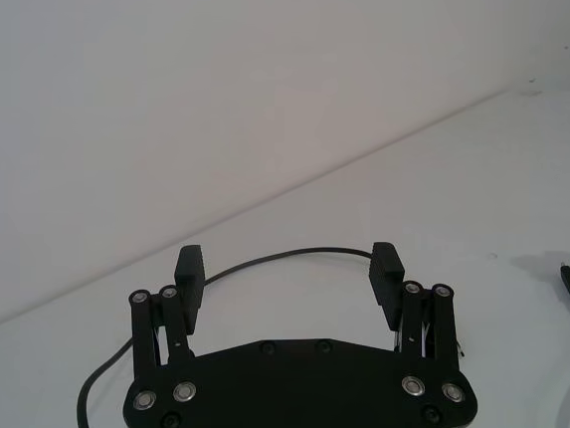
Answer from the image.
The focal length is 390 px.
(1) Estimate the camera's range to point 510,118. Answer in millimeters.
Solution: 632mm.
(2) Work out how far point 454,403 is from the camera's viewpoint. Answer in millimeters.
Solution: 98mm.
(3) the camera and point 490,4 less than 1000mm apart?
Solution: Yes.
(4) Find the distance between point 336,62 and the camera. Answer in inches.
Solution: 21.5in.
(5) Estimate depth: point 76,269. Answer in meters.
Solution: 0.456m.
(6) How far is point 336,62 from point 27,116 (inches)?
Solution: 15.2in.
